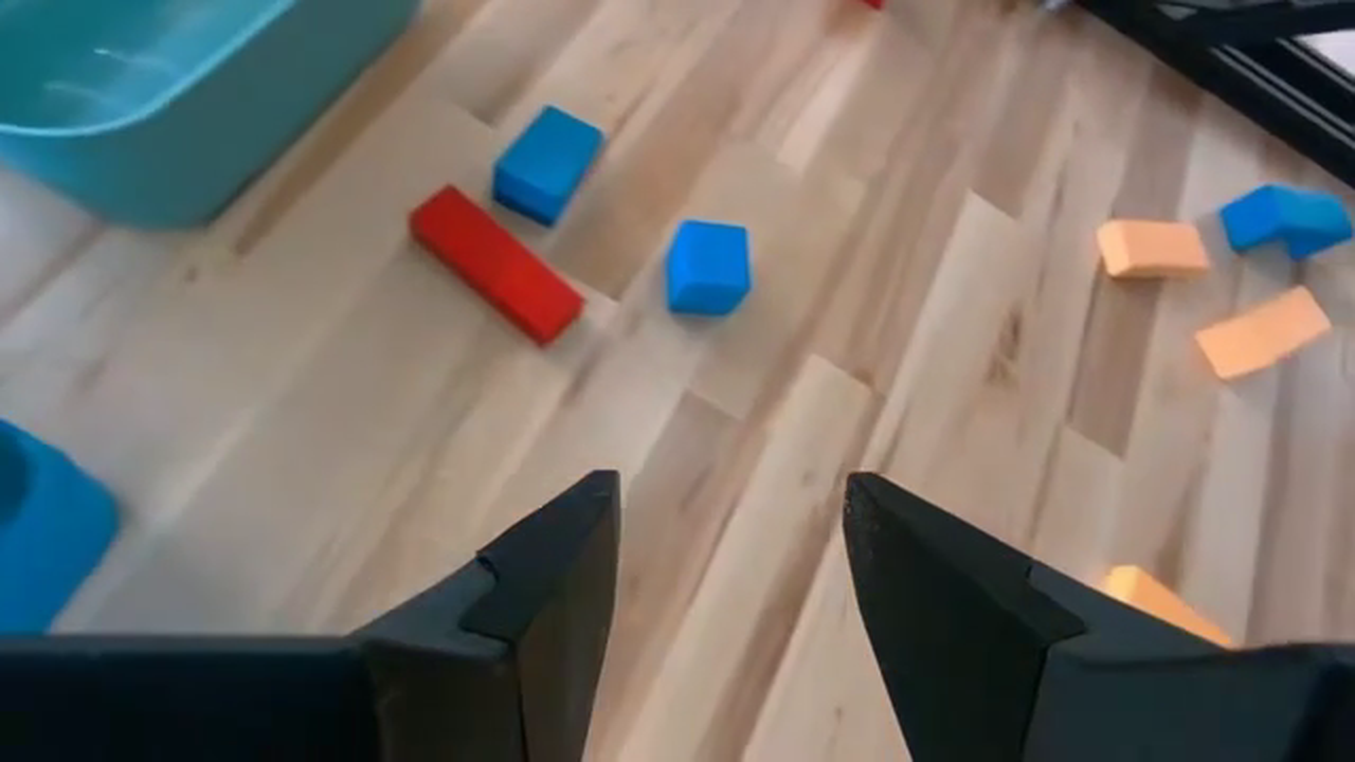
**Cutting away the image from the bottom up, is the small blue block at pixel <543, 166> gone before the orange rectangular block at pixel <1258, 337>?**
no

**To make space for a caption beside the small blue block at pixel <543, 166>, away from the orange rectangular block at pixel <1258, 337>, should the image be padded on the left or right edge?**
left

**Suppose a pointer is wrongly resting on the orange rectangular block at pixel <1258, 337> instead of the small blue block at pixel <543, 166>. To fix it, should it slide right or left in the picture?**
left

